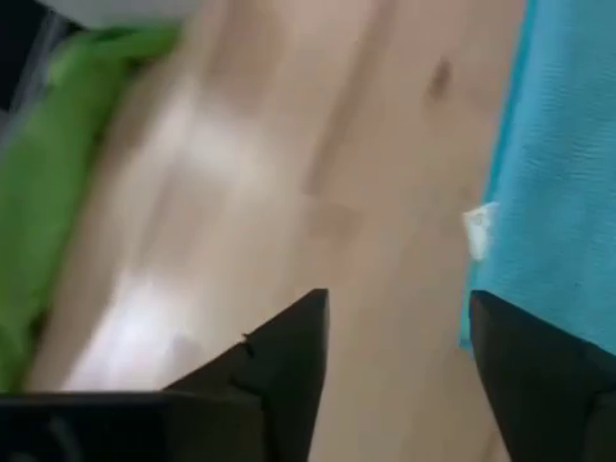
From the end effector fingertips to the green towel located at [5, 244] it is 275 mm.
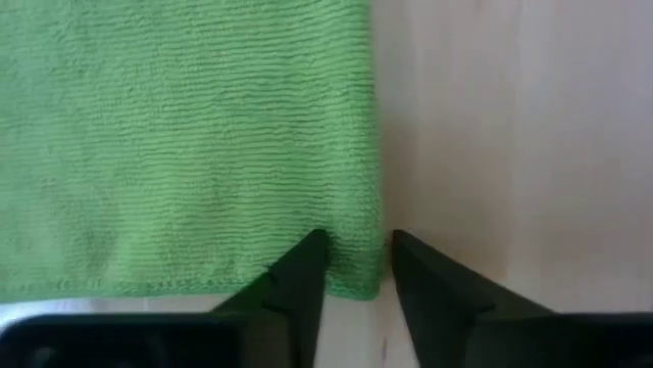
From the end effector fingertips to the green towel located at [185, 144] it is 67 mm.
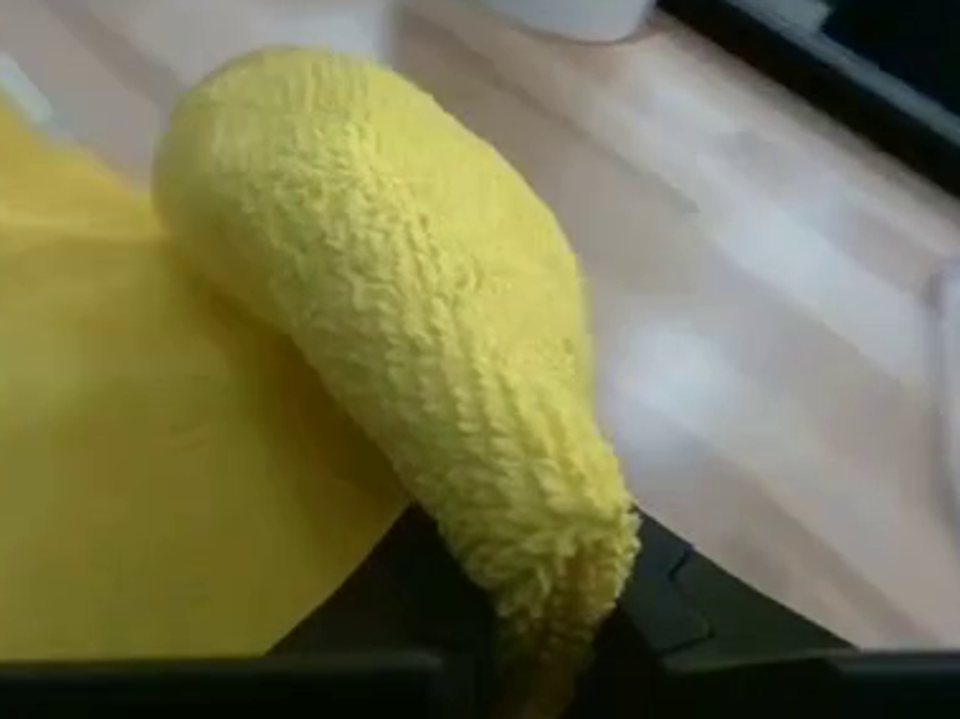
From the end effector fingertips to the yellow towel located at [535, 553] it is 37 mm.
